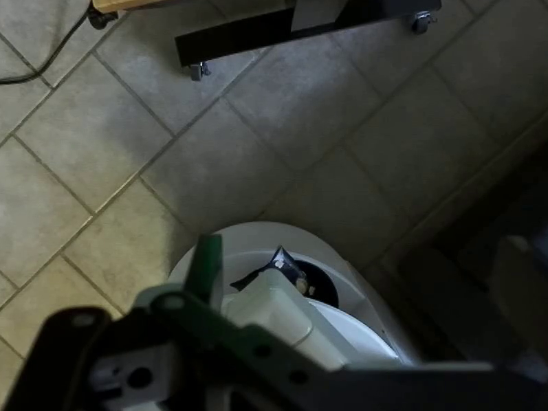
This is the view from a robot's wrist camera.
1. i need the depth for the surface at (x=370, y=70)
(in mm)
1256 millimeters, roughly.
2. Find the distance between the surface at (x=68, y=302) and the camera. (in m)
Close to 1.372 meters.
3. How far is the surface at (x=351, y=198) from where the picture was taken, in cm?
It's 131.0 centimeters away.
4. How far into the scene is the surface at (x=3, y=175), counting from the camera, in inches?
It's about 51.9 inches away.
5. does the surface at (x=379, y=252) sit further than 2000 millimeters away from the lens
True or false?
false
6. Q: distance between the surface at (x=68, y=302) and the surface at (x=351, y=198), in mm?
Just about 815 millimeters.
